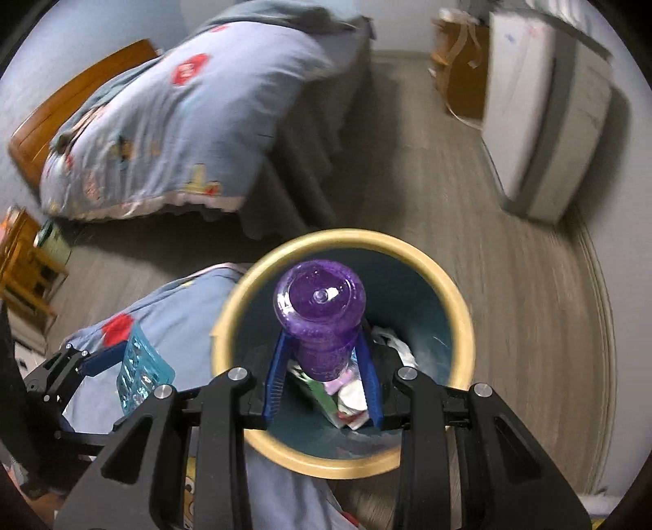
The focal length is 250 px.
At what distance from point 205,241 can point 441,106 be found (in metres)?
1.264

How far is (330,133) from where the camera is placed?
557mm

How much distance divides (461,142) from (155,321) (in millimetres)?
1096

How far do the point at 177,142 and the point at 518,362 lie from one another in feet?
2.428

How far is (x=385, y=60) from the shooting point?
1.716m

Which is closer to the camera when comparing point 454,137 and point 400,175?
point 400,175

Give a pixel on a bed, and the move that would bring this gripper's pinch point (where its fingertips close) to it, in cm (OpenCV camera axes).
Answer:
(285, 184), offset (-6.8, -18.5, 30.0)

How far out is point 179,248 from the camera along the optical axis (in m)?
0.727

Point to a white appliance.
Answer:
[542,122]

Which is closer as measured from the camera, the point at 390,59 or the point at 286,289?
the point at 286,289

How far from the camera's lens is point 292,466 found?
165 mm

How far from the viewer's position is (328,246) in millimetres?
295

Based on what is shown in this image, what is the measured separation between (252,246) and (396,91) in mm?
1264

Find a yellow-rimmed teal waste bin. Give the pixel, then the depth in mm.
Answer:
(460, 326), 207 mm

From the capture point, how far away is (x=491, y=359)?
399mm

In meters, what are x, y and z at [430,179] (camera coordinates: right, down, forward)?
(0.334, -0.271, 0.697)

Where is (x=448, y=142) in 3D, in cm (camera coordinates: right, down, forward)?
(49.0, -48.8, 80.1)

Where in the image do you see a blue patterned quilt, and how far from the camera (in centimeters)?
[170,135], 31.5 centimeters

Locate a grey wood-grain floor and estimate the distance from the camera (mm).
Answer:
(509, 285), 470 mm

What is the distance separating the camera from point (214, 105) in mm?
236

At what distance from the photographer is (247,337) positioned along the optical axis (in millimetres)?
276

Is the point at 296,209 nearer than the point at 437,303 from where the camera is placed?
No
